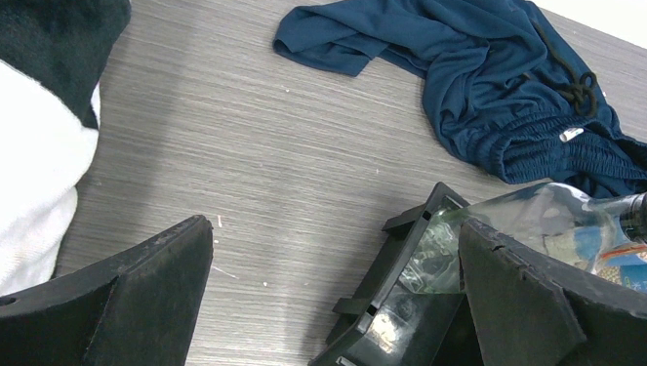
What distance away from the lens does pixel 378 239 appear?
1.345 ft

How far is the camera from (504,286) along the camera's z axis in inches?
4.08

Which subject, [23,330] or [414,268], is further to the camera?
[414,268]

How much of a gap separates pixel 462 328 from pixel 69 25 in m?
0.380

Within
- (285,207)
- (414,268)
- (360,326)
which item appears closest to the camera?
(360,326)

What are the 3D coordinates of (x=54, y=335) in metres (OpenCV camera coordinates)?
(-0.044, 0.025, 0.071)

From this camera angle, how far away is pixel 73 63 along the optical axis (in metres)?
0.239

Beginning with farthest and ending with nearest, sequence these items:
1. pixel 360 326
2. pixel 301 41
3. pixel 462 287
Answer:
pixel 301 41, pixel 462 287, pixel 360 326

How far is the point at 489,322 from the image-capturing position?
0.115 meters

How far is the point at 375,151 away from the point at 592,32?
16.11 inches

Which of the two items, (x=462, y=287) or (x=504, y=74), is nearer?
(x=462, y=287)

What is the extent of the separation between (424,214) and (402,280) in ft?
0.265

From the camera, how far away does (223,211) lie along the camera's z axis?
0.375 meters

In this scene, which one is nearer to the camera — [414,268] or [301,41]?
[414,268]

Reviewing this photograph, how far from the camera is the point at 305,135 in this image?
0.415 meters

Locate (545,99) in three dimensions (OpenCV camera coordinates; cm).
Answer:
(25.7, -9.7, 47.4)

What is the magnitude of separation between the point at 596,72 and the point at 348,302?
489 millimetres

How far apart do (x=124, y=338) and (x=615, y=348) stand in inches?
3.63

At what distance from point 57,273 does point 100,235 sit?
3.9 cm

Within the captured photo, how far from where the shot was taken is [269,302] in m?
0.367

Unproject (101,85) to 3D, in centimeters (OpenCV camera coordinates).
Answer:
(-19.3, -8.5, 37.1)

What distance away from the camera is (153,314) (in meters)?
0.106

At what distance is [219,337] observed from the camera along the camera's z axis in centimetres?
34.9
